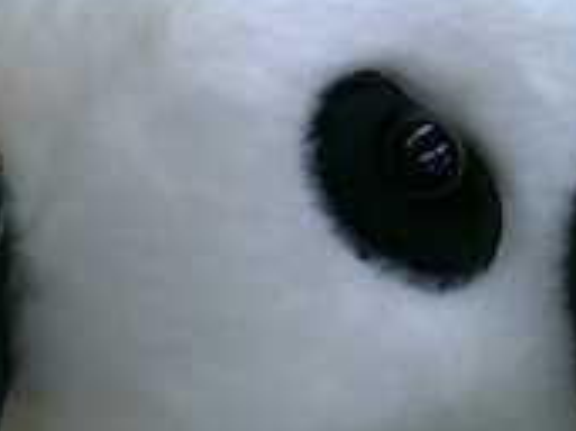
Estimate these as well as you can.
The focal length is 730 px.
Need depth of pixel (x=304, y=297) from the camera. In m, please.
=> Close to 0.092 metres.
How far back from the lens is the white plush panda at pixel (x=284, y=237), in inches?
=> Maybe 3.6 inches.
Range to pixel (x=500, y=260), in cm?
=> Looks like 8.6 centimetres.
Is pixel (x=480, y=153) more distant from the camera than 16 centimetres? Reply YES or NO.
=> NO
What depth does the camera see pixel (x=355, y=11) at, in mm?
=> 99 millimetres, roughly.
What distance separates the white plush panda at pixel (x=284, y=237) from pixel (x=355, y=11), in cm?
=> Around 3.2 centimetres, point to point.
